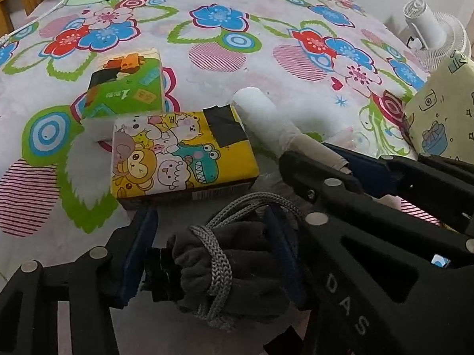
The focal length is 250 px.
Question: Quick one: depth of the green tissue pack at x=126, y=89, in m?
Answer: About 0.149 m.

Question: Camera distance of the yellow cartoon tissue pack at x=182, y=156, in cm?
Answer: About 12.3 cm.

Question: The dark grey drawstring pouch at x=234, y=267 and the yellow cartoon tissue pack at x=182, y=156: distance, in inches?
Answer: About 2.4 in.

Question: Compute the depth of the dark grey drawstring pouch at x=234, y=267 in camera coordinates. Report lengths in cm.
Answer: About 8.2 cm.

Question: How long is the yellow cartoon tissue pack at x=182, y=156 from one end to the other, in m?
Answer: About 0.074 m.

